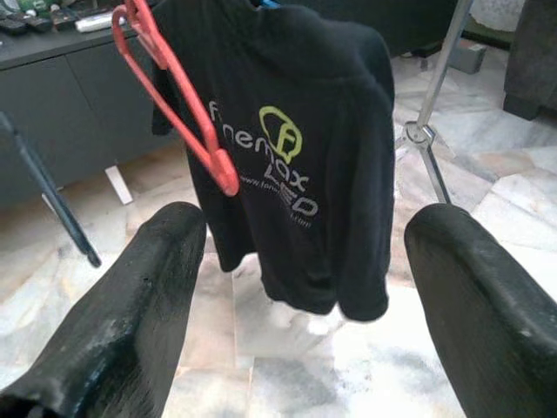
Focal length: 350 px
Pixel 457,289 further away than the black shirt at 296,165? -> nope
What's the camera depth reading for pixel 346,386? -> about 766 mm
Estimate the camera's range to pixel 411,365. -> about 790 mm
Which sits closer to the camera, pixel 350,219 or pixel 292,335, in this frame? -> pixel 350,219
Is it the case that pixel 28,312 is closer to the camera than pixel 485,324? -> nope
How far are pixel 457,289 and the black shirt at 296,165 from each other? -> about 307 mm
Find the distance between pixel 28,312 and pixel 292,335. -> about 698 mm
